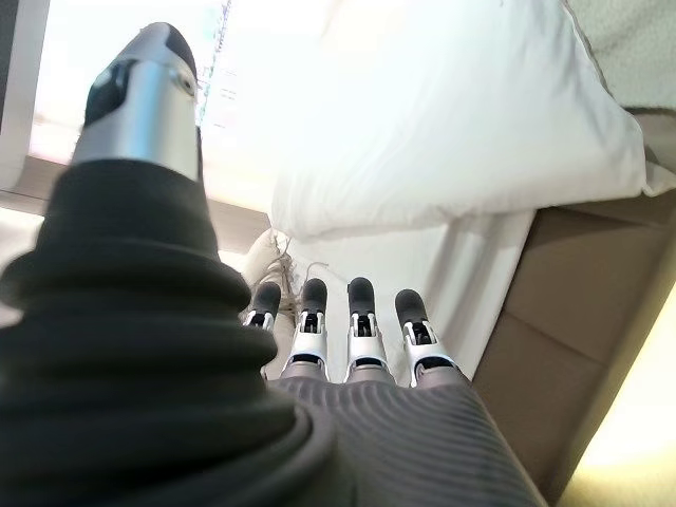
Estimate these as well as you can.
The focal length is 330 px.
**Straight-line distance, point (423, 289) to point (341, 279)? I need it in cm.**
Roughly 28.4 cm.

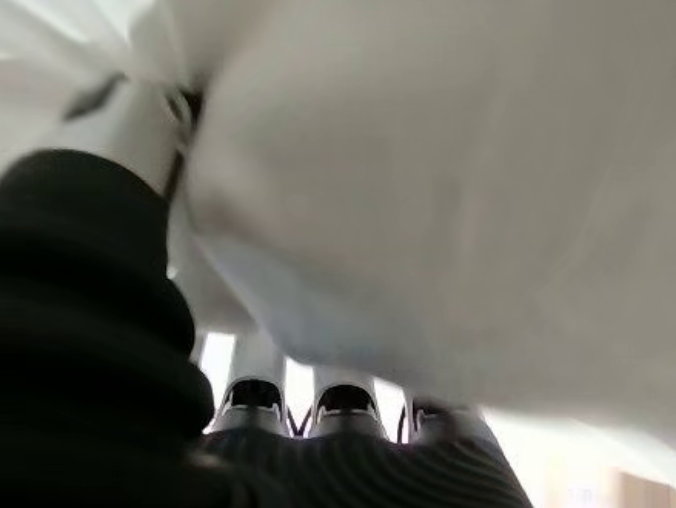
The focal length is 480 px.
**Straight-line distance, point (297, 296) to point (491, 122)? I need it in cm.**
Roughly 6.0 cm.

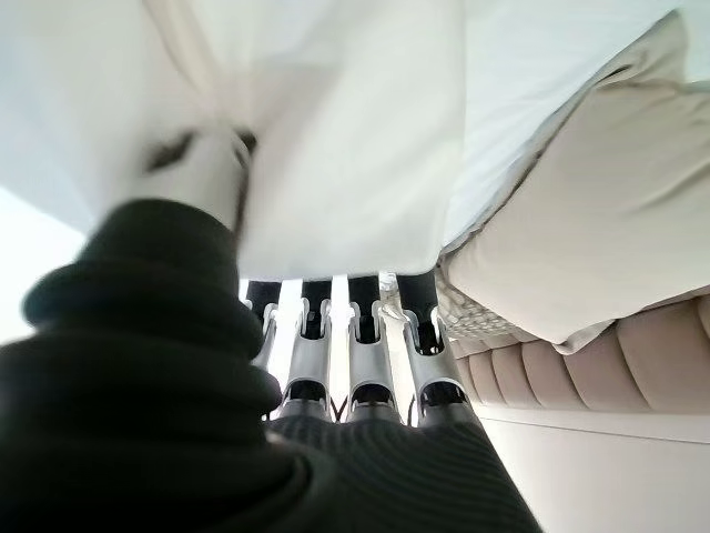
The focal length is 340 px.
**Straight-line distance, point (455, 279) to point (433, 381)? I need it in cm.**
Roughly 75.8 cm.

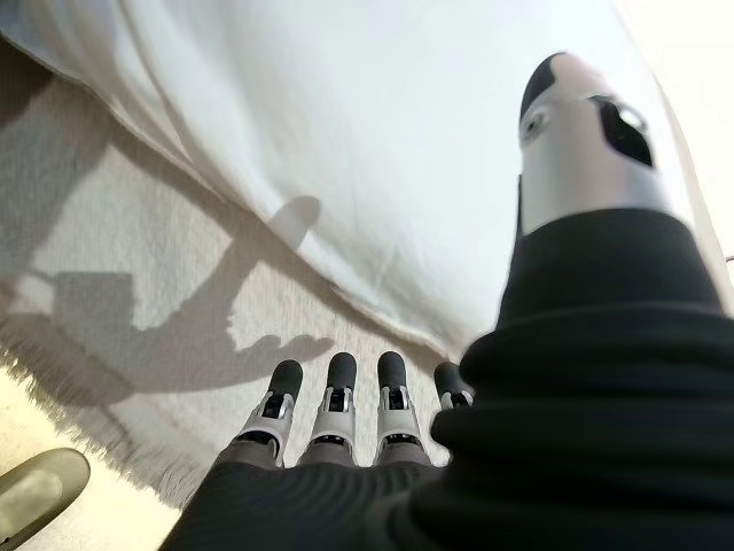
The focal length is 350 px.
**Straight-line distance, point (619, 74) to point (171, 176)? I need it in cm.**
Roughly 27.7 cm.

